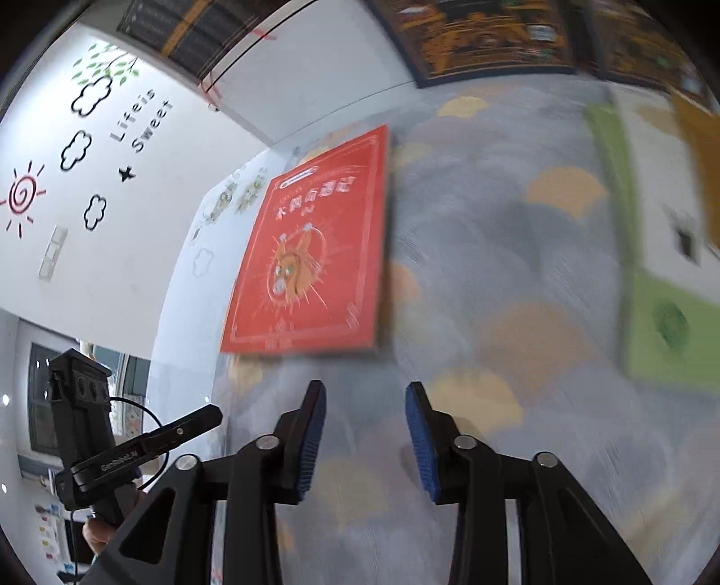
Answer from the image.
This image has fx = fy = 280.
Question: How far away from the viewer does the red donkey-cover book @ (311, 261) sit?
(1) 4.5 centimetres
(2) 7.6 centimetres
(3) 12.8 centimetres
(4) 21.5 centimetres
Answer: (4) 21.5 centimetres

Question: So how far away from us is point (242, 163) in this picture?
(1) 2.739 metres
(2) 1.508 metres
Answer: (2) 1.508 metres

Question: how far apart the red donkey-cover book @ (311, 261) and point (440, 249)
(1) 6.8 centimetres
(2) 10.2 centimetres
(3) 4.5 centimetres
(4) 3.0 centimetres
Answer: (2) 10.2 centimetres

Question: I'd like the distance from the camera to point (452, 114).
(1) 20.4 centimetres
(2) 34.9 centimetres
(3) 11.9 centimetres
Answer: (1) 20.4 centimetres

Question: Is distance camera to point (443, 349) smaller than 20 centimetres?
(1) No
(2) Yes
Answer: (2) Yes

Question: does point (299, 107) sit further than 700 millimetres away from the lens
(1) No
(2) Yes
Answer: (1) No

